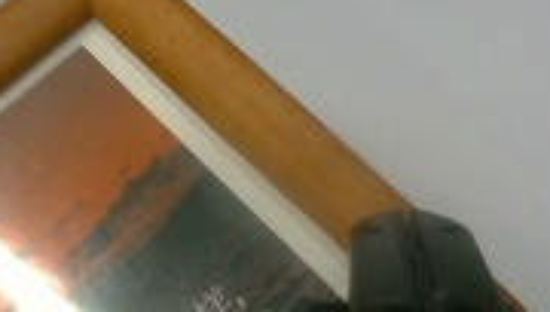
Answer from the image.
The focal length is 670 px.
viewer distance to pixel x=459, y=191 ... 178 mm.
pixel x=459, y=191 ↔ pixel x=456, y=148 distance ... 15 mm.
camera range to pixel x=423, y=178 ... 182 mm.
